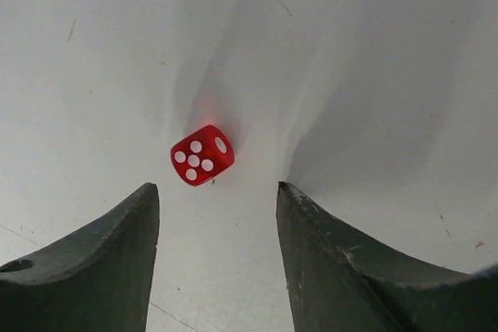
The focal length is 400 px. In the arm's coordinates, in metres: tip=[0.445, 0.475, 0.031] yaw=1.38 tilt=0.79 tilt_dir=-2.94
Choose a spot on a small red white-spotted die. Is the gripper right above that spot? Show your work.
Small red white-spotted die: at (202, 153)
Where the gripper would land: (226, 184)
Error right in the picture ≈ -0.007 m
Error up in the picture ≈ 0.014 m
Picture right, in the arm's axes = (cos(yaw), sin(yaw)) = (cos(1.38), sin(1.38)) = (0.190, 0.982)
Picture up, in the arm's axes = (-sin(yaw), cos(yaw)) = (-0.982, 0.190)
Move = error right × picture right + error up × picture up = -0.007 × (0.190, 0.982) + 0.014 × (-0.982, 0.190) = (-0.015, -0.004) m
Target = tip + move = (0.445, 0.475) + (-0.015, -0.004) = (0.430, 0.471) m
Distance to move = √((-0.015)² + (-0.004)²) = 0.016 m
Lined up (within 0.02 m)? 0.016 < 0.02, so yes
